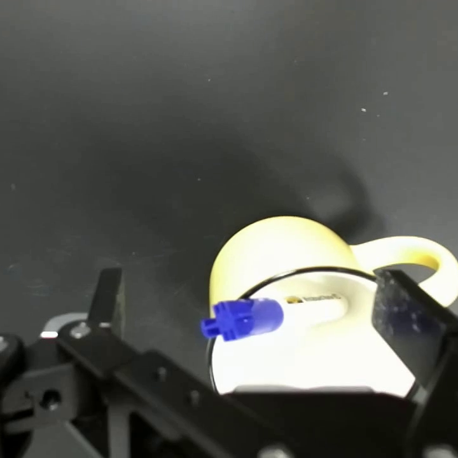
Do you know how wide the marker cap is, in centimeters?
1.4 cm

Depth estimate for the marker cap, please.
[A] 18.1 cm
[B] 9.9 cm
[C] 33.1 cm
A

